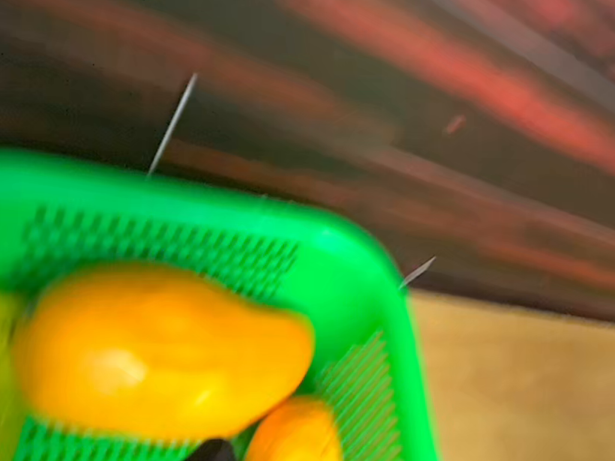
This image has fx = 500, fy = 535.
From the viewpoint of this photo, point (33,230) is 0.290 m away.
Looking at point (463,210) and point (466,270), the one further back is point (466,270).
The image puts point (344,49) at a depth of 0.231 m.
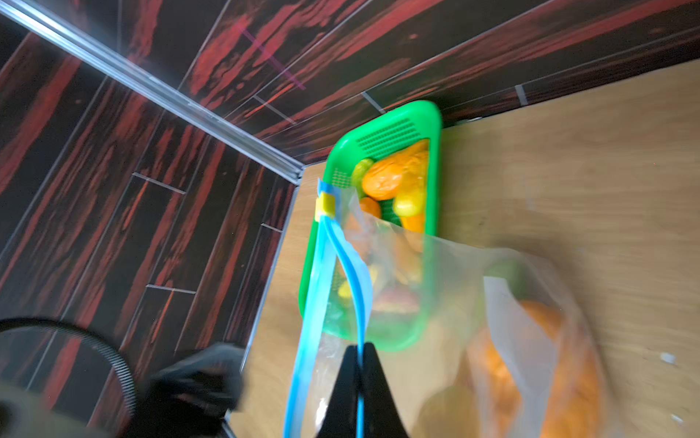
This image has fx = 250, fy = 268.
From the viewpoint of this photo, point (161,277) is 0.640 m away.
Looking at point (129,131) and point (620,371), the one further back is point (129,131).
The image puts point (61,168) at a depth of 0.522 m.
